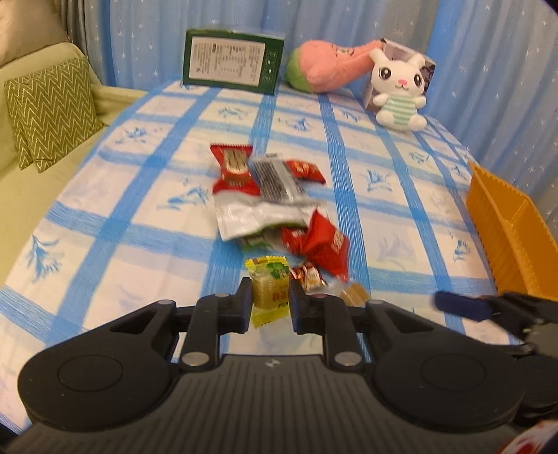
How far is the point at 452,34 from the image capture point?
0.517 meters

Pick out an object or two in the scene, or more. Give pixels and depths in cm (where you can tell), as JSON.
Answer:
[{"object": "cushion", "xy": [49, 112]}, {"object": "yellow wrapped candy", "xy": [270, 288], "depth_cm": 14.7}, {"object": "silver packet", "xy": [276, 180], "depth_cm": 28.1}, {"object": "pink plush", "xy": [328, 65], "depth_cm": 49.1}, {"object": "small red-gold candy", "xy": [309, 276], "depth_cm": 21.3}, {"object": "white bunny plush", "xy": [399, 89], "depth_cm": 45.0}]

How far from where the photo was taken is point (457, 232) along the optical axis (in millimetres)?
313

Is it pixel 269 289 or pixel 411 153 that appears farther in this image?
pixel 411 153

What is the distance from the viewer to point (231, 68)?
0.467m

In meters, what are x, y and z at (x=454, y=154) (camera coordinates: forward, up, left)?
(0.517, 0.165, -0.452)

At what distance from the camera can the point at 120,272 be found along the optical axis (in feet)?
0.636

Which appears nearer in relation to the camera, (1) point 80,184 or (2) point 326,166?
(1) point 80,184

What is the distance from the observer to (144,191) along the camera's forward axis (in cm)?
26.3

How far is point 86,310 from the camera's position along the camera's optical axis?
0.163 m

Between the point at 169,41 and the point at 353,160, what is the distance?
3.088 feet

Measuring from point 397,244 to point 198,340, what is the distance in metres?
0.264

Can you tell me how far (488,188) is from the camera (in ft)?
1.157

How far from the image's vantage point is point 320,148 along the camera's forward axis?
0.383 m

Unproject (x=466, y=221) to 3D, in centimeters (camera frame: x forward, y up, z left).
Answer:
(33.9, 0.0, -31.6)

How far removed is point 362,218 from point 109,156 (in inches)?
13.03

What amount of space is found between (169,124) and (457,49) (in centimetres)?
87.3

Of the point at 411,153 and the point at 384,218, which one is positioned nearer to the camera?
the point at 384,218
